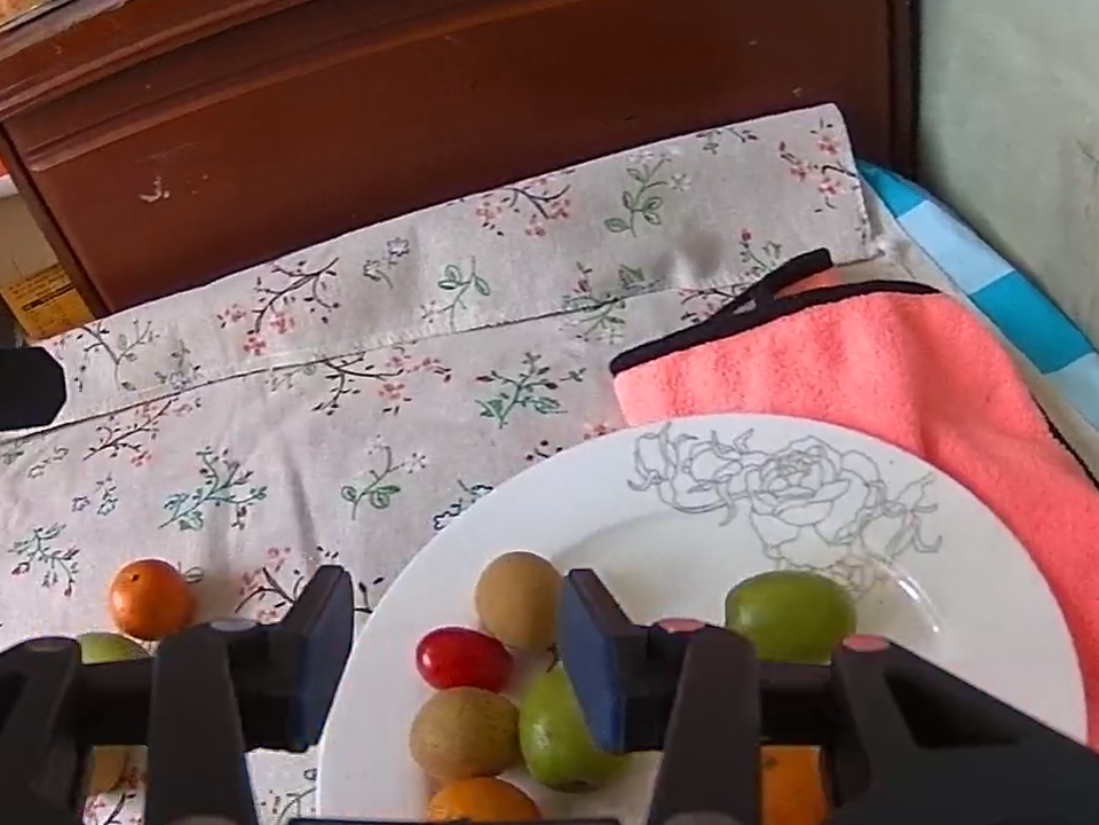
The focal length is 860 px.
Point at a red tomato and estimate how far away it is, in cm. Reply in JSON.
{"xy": [452, 658], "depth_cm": 22.6}
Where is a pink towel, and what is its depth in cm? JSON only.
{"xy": [898, 363], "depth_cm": 25.0}
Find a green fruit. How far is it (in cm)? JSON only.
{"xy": [561, 756], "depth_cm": 19.2}
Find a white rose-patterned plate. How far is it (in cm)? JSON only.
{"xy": [681, 508], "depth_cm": 25.3}
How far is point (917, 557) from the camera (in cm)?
20.9
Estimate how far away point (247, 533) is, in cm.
31.6
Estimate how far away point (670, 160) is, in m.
0.372
